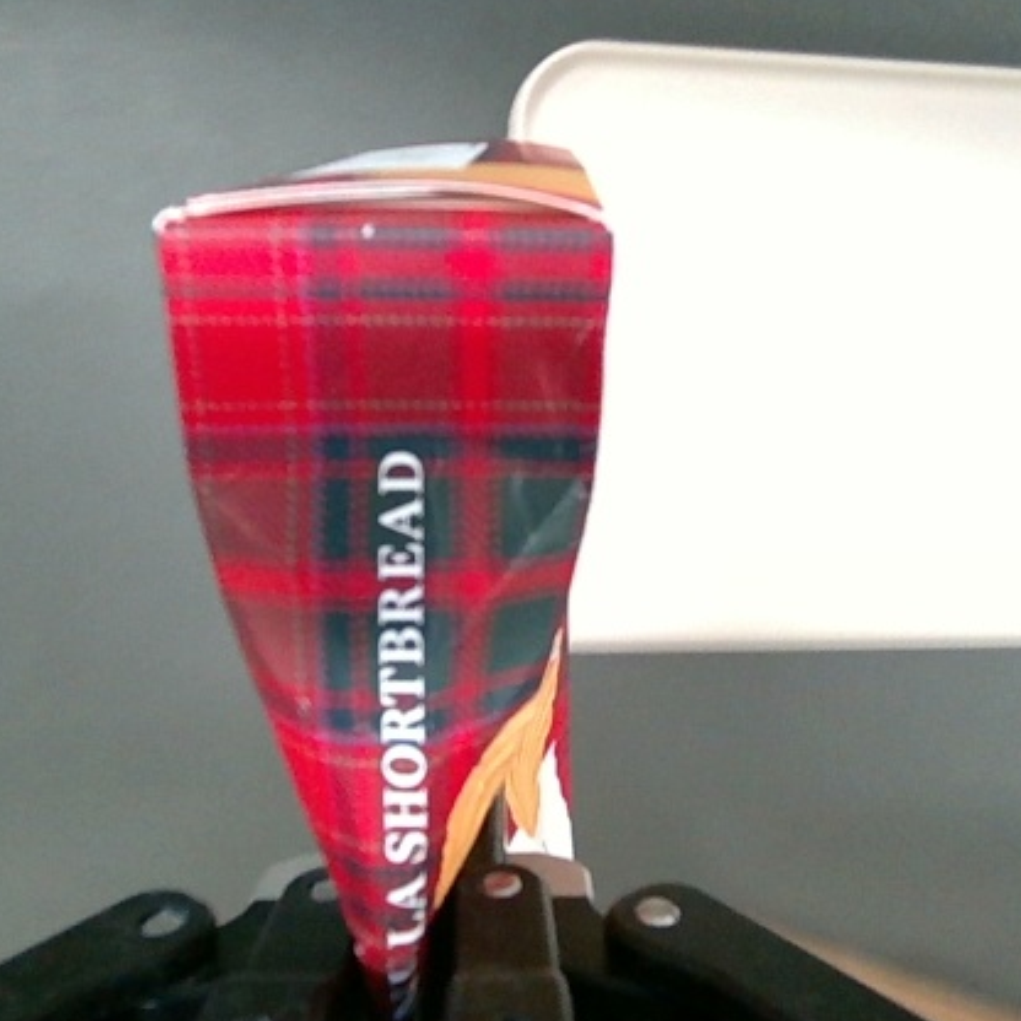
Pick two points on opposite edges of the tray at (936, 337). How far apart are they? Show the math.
Physical size: about 27.1 cm
Edges: (893, 62), (893, 646)
Size in the image = 646 - 62 = 584 px
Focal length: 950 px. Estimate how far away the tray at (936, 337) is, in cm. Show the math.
Distance = focal length * physical size / size in the image = 950 * 27.1 / 584 = 44.1 cm
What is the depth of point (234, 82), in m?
0.38
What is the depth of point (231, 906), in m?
0.47
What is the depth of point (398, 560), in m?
0.09
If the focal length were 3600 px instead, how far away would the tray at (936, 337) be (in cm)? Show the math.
Distance = focal length * physical size / size in the image = 3600 * 27.1 / 584 = 167.1 cm
